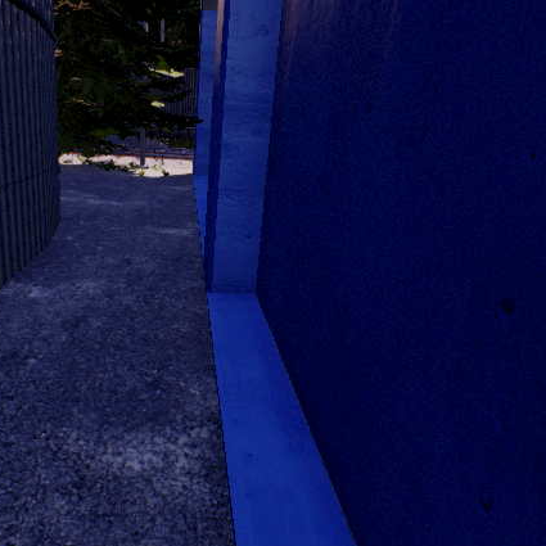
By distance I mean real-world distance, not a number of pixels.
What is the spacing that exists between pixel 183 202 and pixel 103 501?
24.8 ft

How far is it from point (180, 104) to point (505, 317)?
20.5 metres

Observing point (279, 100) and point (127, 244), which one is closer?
point (279, 100)

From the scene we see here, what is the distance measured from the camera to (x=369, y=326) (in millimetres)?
1761

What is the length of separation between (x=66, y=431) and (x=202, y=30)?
12.8 m

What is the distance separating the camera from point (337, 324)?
6.89ft

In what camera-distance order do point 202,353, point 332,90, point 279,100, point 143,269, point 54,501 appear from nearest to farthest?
point 54,501 < point 332,90 < point 202,353 < point 279,100 < point 143,269

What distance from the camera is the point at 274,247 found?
348cm

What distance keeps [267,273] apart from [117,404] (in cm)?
170

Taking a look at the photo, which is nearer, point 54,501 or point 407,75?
point 407,75

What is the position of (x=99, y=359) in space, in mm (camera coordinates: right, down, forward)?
(-1275, 621, 2945)

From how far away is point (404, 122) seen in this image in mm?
1497

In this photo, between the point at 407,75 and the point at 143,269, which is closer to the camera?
the point at 407,75

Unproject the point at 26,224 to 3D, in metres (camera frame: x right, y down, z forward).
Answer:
(-2.80, -0.55, 4.34)

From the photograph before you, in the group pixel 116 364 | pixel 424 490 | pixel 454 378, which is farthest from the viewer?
pixel 116 364

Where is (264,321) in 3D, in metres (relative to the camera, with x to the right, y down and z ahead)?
(-0.10, 0.42, 3.73)

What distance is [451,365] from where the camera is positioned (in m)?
1.26

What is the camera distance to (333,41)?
86.2 inches

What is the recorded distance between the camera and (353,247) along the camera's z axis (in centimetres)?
191

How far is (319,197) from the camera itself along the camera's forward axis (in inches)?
93.8

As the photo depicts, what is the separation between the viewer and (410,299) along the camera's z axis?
4.80ft

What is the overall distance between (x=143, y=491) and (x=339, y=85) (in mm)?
2226

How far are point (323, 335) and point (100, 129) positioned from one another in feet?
46.5
